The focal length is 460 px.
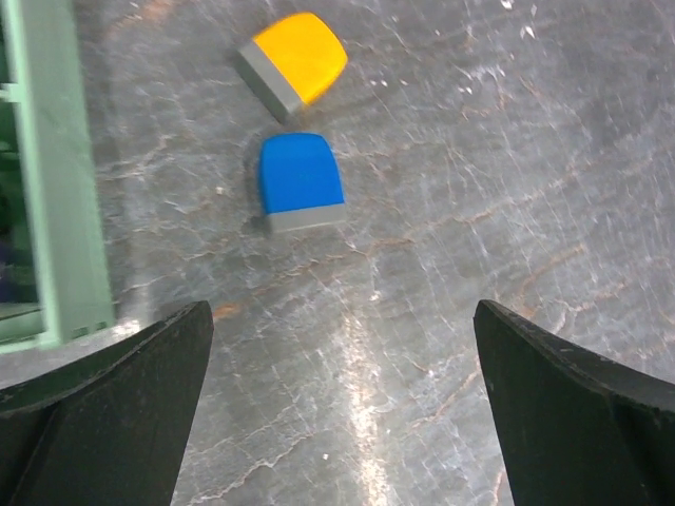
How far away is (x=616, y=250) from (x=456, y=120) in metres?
0.15

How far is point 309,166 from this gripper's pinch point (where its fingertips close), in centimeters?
11.4

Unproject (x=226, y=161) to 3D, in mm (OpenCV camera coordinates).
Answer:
(-61, -50, 252)

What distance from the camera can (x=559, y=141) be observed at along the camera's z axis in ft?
1.04

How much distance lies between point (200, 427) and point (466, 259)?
0.602 feet

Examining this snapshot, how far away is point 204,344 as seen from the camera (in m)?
0.14

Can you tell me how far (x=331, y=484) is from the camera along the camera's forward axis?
253mm

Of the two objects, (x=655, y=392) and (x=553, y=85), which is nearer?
(x=655, y=392)

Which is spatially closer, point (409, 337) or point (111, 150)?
point (111, 150)

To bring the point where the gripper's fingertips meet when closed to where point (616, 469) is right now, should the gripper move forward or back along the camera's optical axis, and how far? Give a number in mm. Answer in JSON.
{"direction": "back", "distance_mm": 79}

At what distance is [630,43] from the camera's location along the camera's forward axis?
346 millimetres

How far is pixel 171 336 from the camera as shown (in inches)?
4.54

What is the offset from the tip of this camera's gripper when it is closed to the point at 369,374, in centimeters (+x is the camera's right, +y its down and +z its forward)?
(1.7, 5.2, 11.5)

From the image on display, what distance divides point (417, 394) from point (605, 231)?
0.18 m

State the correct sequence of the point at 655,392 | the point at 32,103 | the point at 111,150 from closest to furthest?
the point at 655,392
the point at 32,103
the point at 111,150

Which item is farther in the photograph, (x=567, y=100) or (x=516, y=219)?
(x=567, y=100)

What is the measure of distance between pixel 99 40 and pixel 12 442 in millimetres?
238

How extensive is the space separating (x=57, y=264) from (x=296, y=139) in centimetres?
13.2

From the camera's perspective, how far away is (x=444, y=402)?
0.906 feet

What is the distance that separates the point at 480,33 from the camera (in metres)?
0.31

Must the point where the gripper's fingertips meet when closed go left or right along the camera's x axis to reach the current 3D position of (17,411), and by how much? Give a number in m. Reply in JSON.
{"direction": "left", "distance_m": 0.048}

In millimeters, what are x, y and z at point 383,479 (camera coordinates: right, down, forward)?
(27, 131, 261)

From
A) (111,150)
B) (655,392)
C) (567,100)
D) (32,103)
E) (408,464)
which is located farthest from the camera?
(567,100)

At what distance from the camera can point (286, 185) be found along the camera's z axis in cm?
23.7

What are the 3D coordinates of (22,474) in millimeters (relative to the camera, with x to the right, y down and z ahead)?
(-43, 31, 63)

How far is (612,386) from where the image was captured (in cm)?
7.7

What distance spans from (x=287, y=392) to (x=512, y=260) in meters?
0.17
